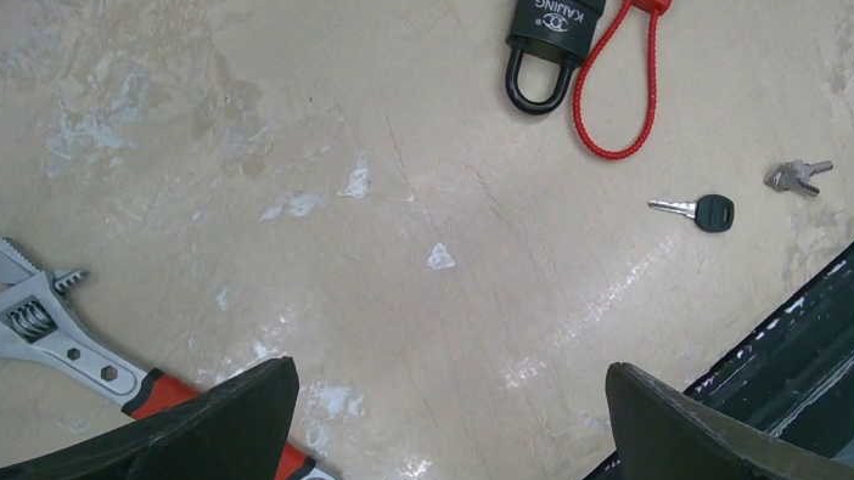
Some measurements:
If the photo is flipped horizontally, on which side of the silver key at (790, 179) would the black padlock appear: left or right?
right
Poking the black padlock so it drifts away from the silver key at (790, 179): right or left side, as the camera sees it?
right
